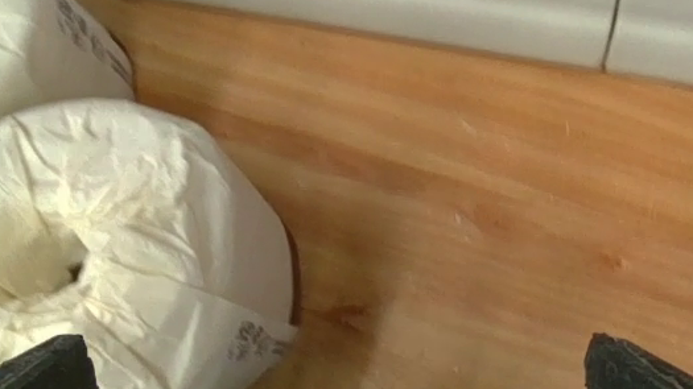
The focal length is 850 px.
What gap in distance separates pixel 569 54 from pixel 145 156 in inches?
7.32

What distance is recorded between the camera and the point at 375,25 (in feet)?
1.224

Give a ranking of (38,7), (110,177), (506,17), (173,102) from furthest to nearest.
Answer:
(173,102), (506,17), (38,7), (110,177)

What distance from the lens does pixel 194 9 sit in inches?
15.76

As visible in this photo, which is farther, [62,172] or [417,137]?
[417,137]

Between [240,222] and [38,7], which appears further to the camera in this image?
[38,7]

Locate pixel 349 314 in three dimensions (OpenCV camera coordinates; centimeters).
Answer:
(0.1, 5.0, 35.3)

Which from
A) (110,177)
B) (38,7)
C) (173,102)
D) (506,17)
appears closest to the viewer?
(110,177)

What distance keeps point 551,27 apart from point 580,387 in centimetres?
14.4

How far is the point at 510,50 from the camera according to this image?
36.3 centimetres

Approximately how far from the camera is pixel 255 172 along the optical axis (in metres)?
0.375

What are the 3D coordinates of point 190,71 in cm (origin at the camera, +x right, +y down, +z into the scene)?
(-7.1, -5.5, 39.3)

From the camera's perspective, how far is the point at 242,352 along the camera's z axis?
0.913 feet

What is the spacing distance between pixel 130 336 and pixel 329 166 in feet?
0.509

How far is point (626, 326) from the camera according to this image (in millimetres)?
335

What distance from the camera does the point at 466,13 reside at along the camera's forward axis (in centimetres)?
35.5

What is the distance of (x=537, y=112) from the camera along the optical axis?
14.28 inches

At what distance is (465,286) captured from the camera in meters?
0.349

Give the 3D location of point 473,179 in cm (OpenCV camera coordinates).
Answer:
(5.3, -0.6, 36.0)

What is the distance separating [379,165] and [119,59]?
0.120 metres

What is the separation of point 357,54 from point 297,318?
119 millimetres

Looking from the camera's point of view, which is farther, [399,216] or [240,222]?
[399,216]

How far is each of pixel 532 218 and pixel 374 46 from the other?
4.06 inches
